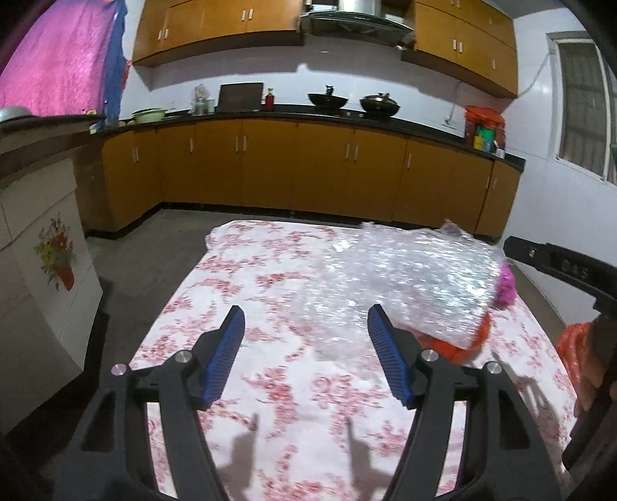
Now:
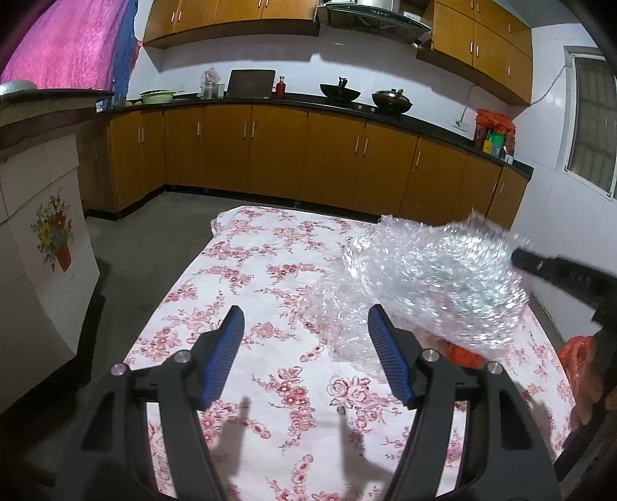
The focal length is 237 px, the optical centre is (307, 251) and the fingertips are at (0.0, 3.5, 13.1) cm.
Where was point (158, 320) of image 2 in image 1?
[157, 329]
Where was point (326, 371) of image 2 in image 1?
[309, 370]
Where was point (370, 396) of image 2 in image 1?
[351, 392]
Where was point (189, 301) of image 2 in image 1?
[184, 312]
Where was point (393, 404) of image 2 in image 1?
[373, 399]
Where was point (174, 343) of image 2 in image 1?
[171, 349]
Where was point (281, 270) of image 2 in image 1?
[269, 279]
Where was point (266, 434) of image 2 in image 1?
[253, 427]
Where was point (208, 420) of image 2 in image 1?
[203, 415]
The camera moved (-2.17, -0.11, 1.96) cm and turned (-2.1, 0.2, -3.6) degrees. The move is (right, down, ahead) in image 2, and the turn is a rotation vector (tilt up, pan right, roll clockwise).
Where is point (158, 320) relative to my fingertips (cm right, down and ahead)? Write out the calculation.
Same point in image 1: (157, 329)
Lens distortion: too large to triangulate
Depth ≈ 19.6 cm
Right of the camera ≈ -14.9 cm
Down from the camera ≈ 6.8 cm
From the fingertips = (right, down, depth) - fingertips = (-14.9, 6.8, 19.6) - (0.0, 3.5, 13.1) = (-14.9, 3.3, 6.5) cm
Between the fingers? no
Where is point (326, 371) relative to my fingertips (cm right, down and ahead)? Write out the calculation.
Same point in image 1: (309, 370)
Lens distortion: too large to triangulate
Depth ≈ 18.3 cm
Right of the camera ≈ 1.6 cm
Down from the camera ≈ 10.2 cm
From the fingertips = (right, down, depth) - fingertips = (1.6, 10.2, 18.3) - (0.0, 3.5, 13.1) = (1.6, 6.7, 5.2) cm
Between the fingers? no
